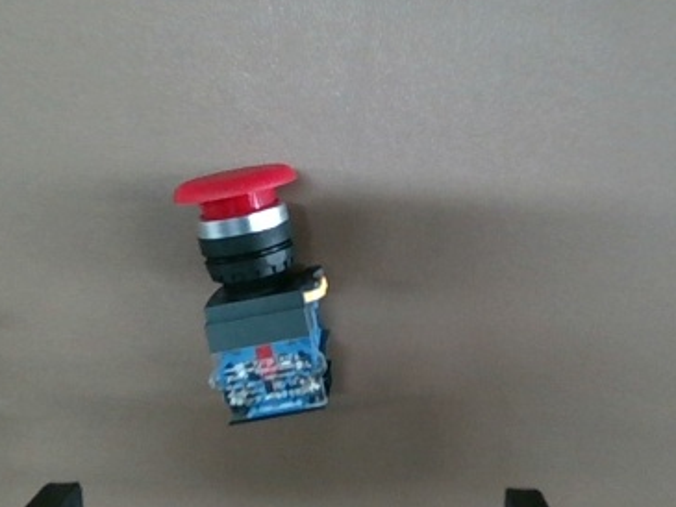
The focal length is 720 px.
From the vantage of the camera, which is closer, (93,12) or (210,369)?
(93,12)

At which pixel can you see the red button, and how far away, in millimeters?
(252, 287), 228 millimeters

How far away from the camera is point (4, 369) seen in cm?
25.9

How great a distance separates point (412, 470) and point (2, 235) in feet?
0.548

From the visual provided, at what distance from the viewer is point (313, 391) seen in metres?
0.228

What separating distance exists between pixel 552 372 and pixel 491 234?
0.054 meters

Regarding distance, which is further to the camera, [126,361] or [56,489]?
[126,361]

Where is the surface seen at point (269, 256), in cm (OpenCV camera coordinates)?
(-2.1, 0.1, 22.3)

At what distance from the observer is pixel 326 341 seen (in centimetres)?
25.1

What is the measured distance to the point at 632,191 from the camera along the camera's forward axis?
0.238m

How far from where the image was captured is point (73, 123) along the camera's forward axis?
9.53 inches

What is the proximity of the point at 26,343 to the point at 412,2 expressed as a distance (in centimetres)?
17.8

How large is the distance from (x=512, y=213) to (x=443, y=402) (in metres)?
0.071

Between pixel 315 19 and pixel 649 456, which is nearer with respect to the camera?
pixel 315 19

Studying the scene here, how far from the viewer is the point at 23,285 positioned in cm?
25.3

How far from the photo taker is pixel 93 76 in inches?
9.41

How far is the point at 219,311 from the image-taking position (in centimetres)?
22.4

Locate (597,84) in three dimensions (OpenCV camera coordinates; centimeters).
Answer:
(8.5, -5.6, 23.3)
